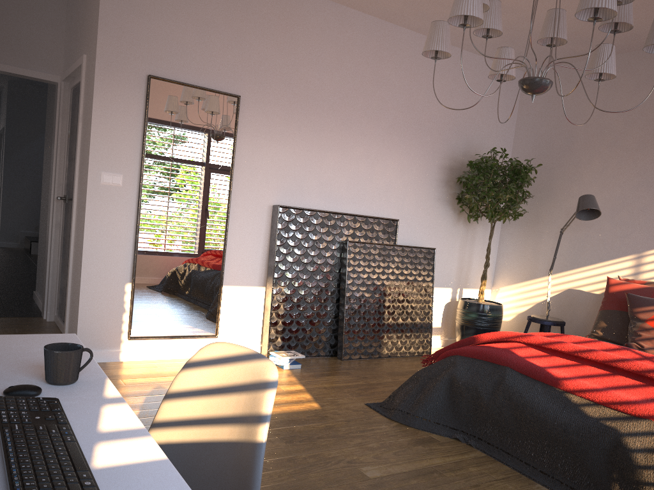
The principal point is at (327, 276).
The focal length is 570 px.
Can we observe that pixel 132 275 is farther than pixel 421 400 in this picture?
Yes

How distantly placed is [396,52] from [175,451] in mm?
4449

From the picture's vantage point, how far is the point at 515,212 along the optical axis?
524cm

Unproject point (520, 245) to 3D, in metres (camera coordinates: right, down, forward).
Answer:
(1.99, -0.32, 5.82)

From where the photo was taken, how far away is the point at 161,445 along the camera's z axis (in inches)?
53.6

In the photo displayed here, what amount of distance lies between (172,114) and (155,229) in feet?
2.69

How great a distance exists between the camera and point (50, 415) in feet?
3.51

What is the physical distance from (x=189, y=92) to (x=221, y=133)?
360 mm

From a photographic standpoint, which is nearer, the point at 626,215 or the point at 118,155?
the point at 118,155

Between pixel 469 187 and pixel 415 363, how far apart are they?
1.71m

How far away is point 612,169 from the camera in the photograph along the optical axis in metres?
5.04

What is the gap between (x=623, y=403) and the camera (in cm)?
264

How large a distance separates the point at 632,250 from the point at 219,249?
3.49 meters

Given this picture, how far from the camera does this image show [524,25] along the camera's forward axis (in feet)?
15.1

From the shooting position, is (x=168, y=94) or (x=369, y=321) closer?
(x=168, y=94)

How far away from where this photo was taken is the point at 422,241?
5.46 meters

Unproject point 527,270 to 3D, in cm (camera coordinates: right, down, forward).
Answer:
(203, -5, 574)

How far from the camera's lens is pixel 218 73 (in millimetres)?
4135

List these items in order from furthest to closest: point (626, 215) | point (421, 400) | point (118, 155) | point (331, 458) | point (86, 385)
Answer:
point (626, 215)
point (118, 155)
point (421, 400)
point (331, 458)
point (86, 385)

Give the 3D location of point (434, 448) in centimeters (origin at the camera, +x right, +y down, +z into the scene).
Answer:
(59, 95, 311)

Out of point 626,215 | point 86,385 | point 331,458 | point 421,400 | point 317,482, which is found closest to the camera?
point 86,385

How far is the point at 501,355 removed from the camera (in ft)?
10.7

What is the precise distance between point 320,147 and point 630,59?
9.31ft
